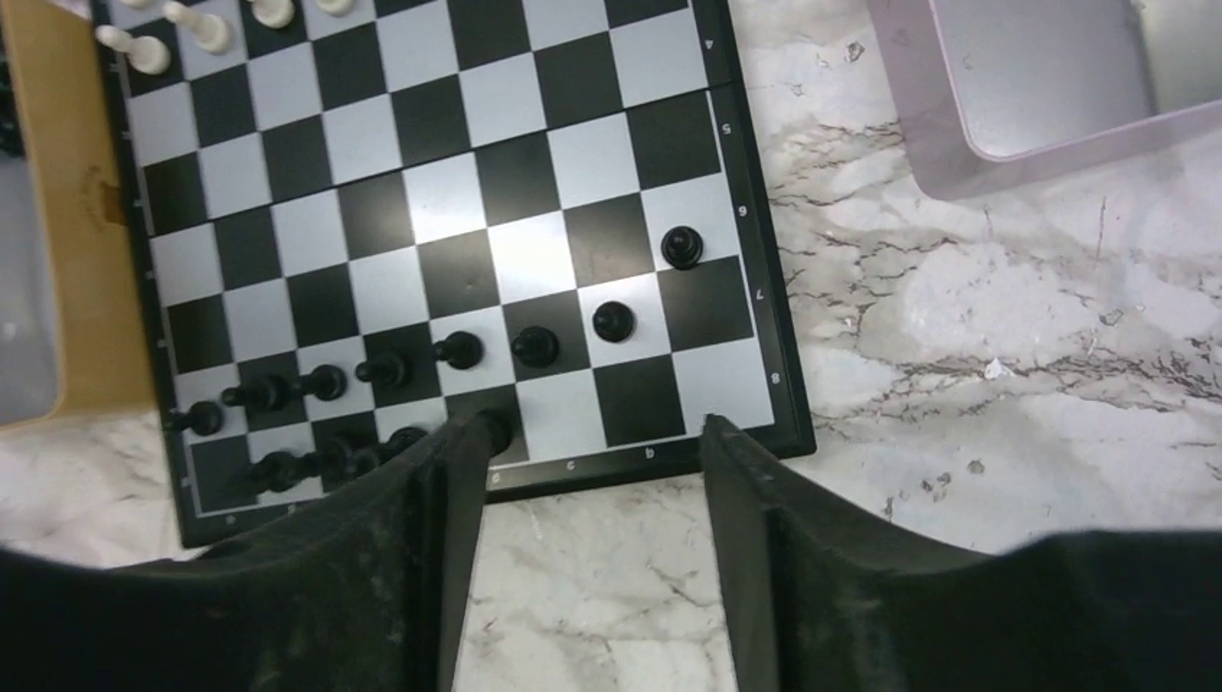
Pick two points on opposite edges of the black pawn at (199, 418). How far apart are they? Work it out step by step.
True size ≈ 2.5 cm
Opposite edges: (164, 418), (222, 418)
Size in pixels = 222 - 164 = 58 px
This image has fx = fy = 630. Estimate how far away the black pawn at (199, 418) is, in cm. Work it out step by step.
Distance = focal length × true size / size in pixels = 630 × 2.5 / 58 = 27.2 cm
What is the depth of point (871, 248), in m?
0.241
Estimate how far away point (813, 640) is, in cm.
6.5
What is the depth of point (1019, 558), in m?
0.037
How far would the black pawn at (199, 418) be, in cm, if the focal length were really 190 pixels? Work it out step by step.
Distance = focal length × true size / size in pixels = 190 × 2.5 / 58 = 8.2 cm
